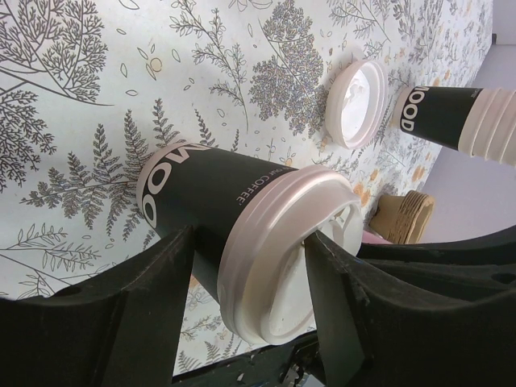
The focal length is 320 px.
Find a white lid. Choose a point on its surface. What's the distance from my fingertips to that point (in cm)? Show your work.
Where the fingertips would meet: at (248, 234), depth ≈ 14.9 cm
White lid: at (351, 124), depth ≈ 34.7 cm
Ahead = object depth - fingertip depth = 34.7 - 14.9 = 19.8 cm
Right of the fingertips ≈ 11.2 cm
Down from the fingertips ≈ -9.7 cm
Straight-line distance = √(ahead² + right² + down²) = √(19.8² + 11.2² + (-9.7)²) = 24.7 cm
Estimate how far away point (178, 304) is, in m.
0.119
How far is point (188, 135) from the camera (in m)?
0.211
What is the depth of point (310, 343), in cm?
54.9
